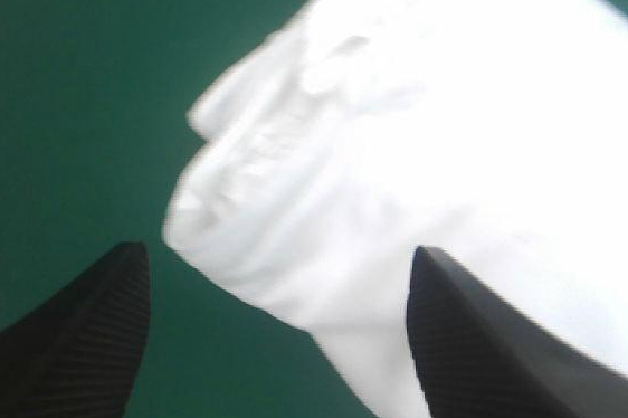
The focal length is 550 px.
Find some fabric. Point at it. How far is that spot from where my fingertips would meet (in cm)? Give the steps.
Where the fingertips would meet: pixel (278, 283), depth ≈ 12.2 cm
Fabric: pixel (438, 103), depth ≈ 24.7 cm
Forward = object depth - fingertip depth = 24.7 - 12.2 = 12.5 cm
Right of the fingertips ≈ 7.3 cm
Down from the fingertips ≈ -4.8 cm
Straight-line distance = √(forward² + right² + down²) = √(12.5² + 7.3² + (-4.8)²) = 15.3 cm
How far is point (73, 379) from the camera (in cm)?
8.1
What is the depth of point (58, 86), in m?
0.389
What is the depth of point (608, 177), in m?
0.211
